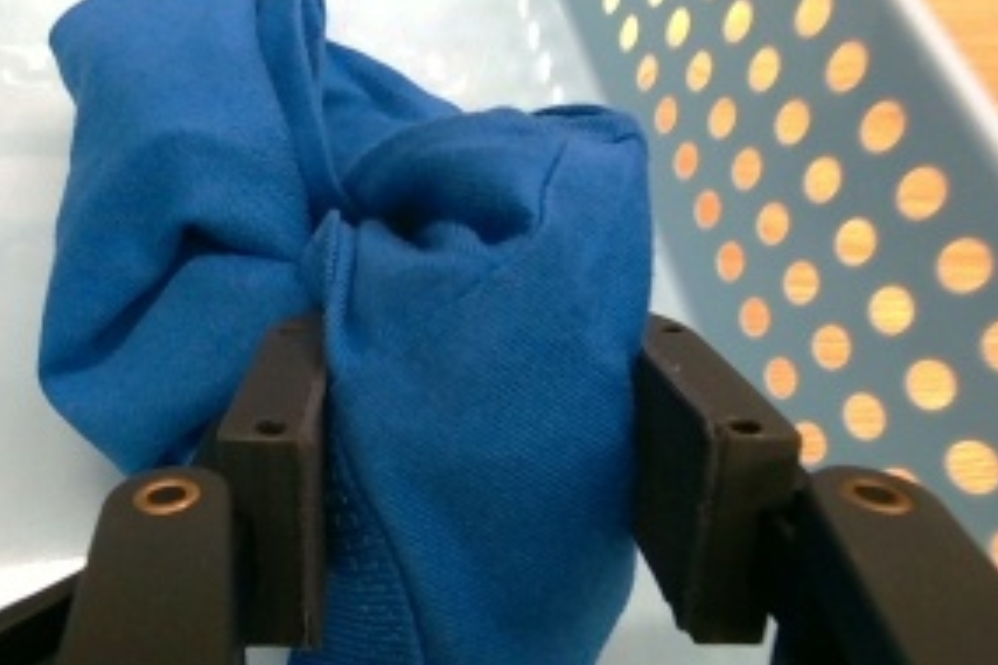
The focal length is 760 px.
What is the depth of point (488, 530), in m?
0.080
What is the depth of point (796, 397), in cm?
16.1
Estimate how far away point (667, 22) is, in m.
0.195
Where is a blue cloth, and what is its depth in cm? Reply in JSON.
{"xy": [292, 190], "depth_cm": 9.9}
